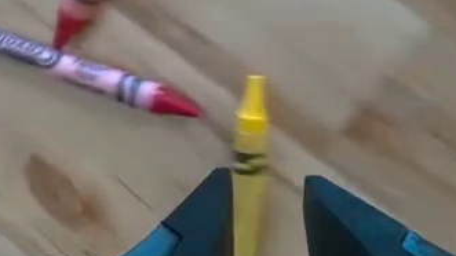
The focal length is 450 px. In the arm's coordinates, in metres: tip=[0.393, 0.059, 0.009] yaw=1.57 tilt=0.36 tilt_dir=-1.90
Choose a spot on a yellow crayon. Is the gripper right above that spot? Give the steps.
Yellow crayon: pixel (251, 134)
Where the gripper would land: (294, 168)
Gap right in the picture ≈ -0.011 m
Gap up in the picture ≈ 0.010 m
Picture right, in the arm's axes = (cos(yaw), sin(yaw)) = (cos(1.57), sin(1.57)) = (0.001, 1.000)
Picture up, in the arm's axes = (-sin(yaw), cos(yaw)) = (-1.000, 0.001)
Move = gap right × picture right + gap up × picture up = -0.011 × (0.001, 1.000) + 0.010 × (-1.000, 0.001) = (-0.010, -0.011) m
New position = tip + move = (0.393, 0.059) + (-0.010, -0.011) = (0.383, 0.048) m
Length of the move = √((-0.010)² + (-0.011)²) = 0.015 m
Lined up (within 0.02 m)? 0.015 < 0.02, so yes
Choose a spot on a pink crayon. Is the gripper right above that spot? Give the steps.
Pink crayon: pixel (135, 91)
Where the gripper would land: (294, 168)
Gap right in the picture ≈ -0.044 m
Gap up in the picture ≈ 0.020 m
Picture right, in the arm's axes = (cos(yaw), sin(yaw)) = (cos(1.57), sin(1.57)) = (0.001, 1.000)
Picture up, in the arm's axes = (-sin(yaw), cos(yaw)) = (-1.000, 0.001)
Move = gap right × picture right + gap up × picture up = -0.044 × (0.001, 1.000) + 0.020 × (-1.000, 0.001) = (-0.020, -0.044) m
New position = tip + move = (0.393, 0.059) + (-0.020, -0.044) = (0.373, 0.015) m
Length of the move = √((-0.020)² + (-0.044)²) = 0.048 m
Lined up (within 0.02 m)? 0.048 ≥ 0.02, so no
